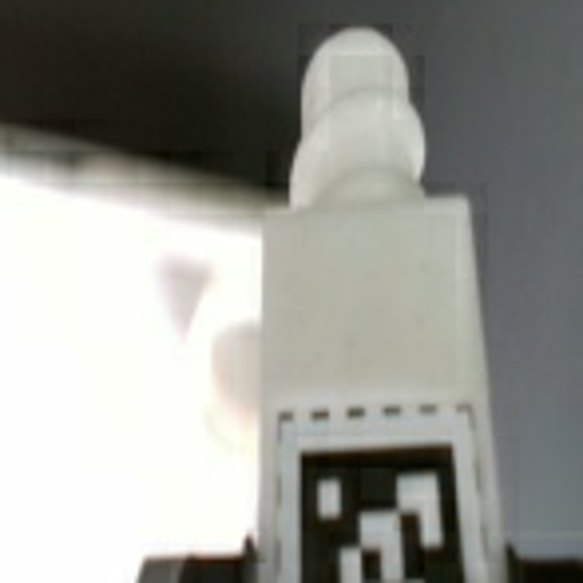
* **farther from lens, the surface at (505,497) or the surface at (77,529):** the surface at (505,497)
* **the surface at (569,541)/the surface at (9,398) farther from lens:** the surface at (569,541)
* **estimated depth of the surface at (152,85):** 0.18 m
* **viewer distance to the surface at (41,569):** 0.17 m
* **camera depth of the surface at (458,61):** 0.18 m
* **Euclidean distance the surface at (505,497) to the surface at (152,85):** 0.13 m
